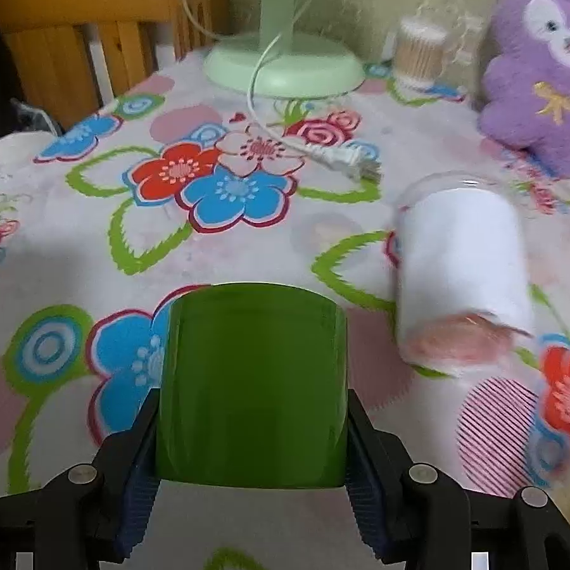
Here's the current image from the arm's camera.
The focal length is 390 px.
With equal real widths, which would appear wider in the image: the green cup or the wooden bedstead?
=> The green cup.
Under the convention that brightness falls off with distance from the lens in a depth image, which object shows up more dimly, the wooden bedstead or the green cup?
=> The wooden bedstead.
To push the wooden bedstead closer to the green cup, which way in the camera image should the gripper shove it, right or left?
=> Right.
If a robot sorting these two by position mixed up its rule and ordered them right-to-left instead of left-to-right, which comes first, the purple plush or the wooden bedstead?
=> The purple plush.
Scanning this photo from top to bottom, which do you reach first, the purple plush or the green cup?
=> The purple plush.
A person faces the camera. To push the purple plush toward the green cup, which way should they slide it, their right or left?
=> Right.
